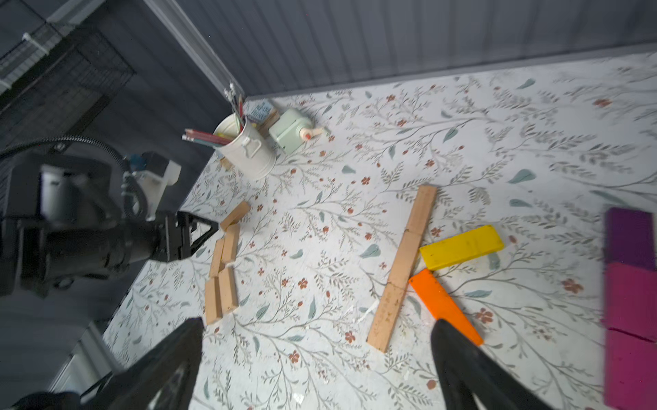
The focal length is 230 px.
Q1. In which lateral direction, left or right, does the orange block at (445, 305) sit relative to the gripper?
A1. right

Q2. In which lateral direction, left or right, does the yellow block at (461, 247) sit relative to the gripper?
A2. right

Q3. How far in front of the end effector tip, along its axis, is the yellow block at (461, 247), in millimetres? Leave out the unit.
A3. 179

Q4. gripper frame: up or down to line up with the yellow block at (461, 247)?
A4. down

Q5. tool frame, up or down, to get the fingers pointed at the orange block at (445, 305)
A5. down

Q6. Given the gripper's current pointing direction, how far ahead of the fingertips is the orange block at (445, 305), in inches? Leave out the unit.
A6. 5.2

